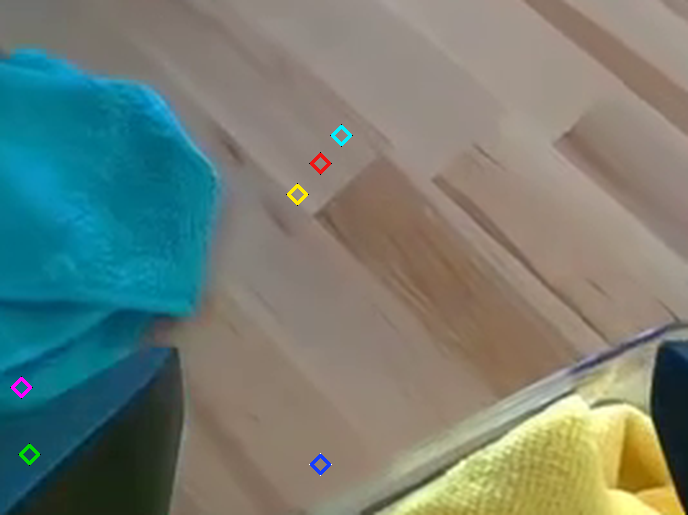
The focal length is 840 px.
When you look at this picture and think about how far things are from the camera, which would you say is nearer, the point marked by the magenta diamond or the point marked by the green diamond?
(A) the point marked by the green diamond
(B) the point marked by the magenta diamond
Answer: (A)
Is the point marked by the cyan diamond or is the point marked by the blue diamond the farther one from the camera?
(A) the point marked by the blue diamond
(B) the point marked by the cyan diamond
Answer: (B)
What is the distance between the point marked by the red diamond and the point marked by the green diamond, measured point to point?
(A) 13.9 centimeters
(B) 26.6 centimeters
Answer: (B)
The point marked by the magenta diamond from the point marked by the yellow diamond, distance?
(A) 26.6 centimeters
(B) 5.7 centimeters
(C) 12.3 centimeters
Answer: (C)
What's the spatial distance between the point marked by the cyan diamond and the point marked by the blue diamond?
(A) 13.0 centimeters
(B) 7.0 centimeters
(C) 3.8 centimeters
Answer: (A)
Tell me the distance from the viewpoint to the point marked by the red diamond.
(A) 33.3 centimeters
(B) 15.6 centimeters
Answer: (A)
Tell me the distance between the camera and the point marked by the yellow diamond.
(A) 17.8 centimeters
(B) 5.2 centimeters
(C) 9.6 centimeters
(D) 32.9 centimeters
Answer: (D)
